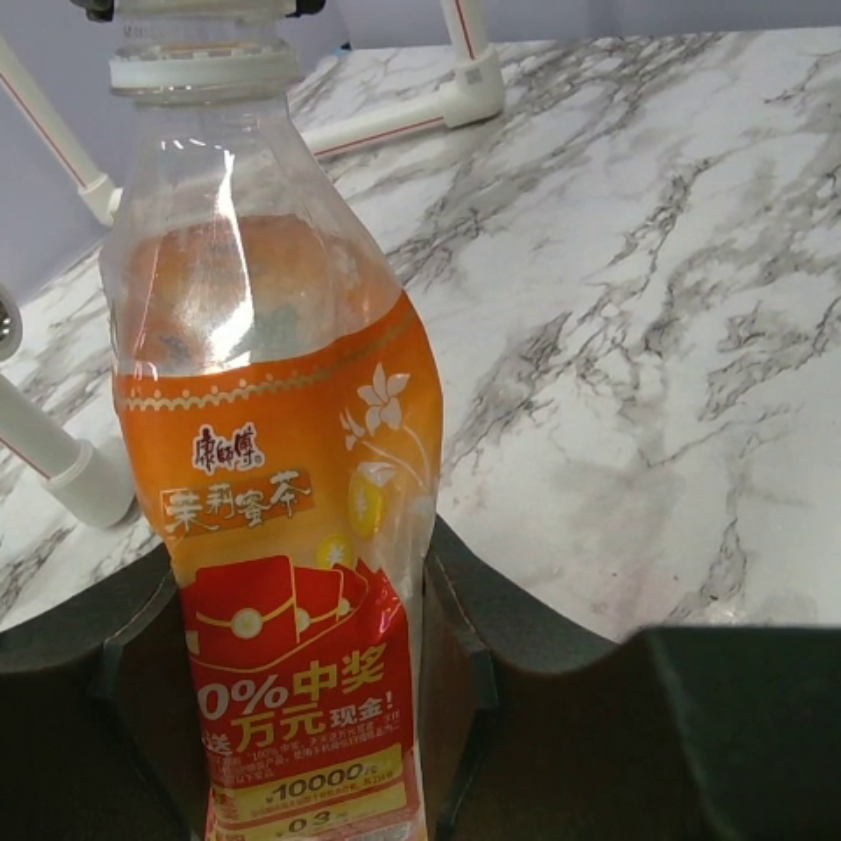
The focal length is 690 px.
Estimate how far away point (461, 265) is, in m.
0.429
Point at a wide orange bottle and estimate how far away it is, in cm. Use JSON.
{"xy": [281, 402], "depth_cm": 10.1}
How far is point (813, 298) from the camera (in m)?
0.312
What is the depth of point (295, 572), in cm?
10.2
